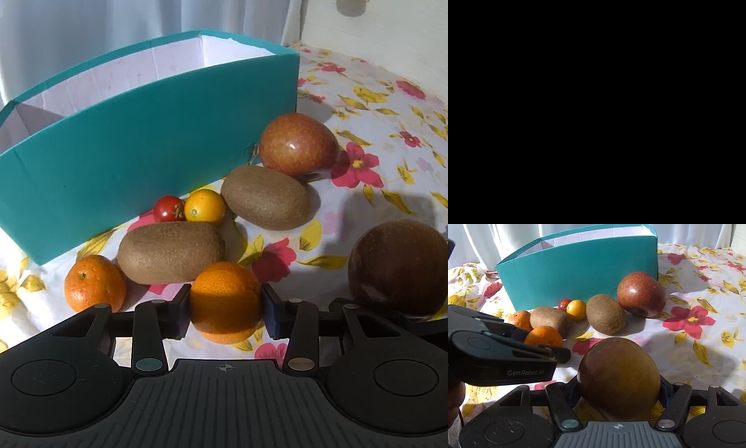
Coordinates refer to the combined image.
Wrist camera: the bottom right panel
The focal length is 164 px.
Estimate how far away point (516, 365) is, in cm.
8.9
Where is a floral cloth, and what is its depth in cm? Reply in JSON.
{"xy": [725, 311], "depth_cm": 23.1}
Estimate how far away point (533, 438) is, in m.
0.044
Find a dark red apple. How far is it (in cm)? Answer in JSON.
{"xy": [619, 379], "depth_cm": 9.1}
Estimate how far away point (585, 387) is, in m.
0.097
